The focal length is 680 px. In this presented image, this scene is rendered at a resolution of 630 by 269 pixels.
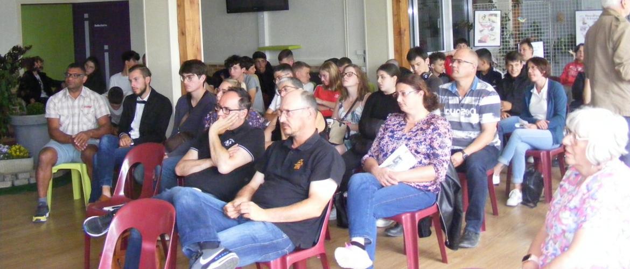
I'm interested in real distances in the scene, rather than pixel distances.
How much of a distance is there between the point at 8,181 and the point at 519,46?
5.47 meters

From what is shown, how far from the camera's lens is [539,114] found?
18.1ft

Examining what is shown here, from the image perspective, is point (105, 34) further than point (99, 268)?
Yes

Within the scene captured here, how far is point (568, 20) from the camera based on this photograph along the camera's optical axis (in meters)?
7.91

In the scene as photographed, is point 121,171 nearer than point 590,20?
Yes

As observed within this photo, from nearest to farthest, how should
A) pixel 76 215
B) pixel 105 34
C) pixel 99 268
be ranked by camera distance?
pixel 99 268 < pixel 76 215 < pixel 105 34

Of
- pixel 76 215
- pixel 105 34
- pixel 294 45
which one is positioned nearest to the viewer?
pixel 76 215

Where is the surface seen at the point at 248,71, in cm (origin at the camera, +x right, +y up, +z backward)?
(-70, 67, -721)

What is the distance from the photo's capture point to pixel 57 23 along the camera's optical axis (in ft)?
41.7

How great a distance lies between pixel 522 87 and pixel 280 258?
380 centimetres

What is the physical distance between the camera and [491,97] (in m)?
4.39

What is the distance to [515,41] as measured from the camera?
8375mm

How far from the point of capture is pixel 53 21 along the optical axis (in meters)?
12.7

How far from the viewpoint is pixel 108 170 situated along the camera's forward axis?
526cm

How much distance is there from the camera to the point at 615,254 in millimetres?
2170

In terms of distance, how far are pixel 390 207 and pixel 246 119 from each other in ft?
3.29

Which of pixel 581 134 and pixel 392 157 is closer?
pixel 581 134

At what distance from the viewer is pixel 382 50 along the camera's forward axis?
307 inches

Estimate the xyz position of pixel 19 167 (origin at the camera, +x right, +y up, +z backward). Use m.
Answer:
(-3.03, -0.34, -6.98)

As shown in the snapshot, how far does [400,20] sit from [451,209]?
4.19 meters

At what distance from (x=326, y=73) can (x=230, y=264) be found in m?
3.41

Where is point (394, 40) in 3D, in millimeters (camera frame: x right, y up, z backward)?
(902, 1067, -7723)

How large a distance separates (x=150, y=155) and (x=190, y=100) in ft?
2.97
